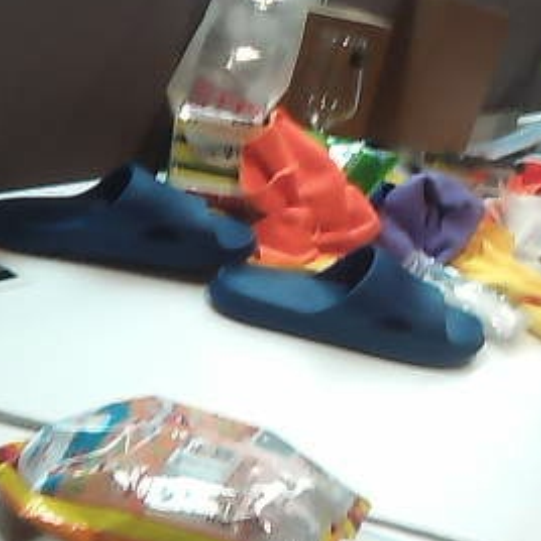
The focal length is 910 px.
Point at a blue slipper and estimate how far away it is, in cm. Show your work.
Position in the image: (364, 305)
Endpoints: (237, 266), (481, 327)
Apparent span = sqrt((481 - 237)**2 + (327 - 266)**2) = 252 px
Real span ~ 25.4 cm
Depth = focal length * real span / apparent span = 910 * 25.4 / 252 = 91.7 cm
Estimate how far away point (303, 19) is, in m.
1.091
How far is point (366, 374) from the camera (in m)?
0.845
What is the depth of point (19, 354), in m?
0.740
